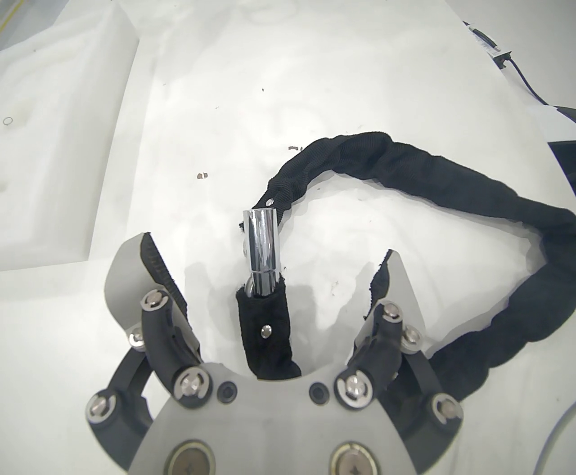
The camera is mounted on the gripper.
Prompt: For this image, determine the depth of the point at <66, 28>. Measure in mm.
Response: 231 mm

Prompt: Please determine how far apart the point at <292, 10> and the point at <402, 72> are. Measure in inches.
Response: 6.3 in

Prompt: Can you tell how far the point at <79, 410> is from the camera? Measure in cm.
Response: 13.4 cm

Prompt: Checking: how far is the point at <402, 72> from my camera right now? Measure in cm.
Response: 19.0 cm

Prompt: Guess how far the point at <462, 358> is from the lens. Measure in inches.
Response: 4.2 in

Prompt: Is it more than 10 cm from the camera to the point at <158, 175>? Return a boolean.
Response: true

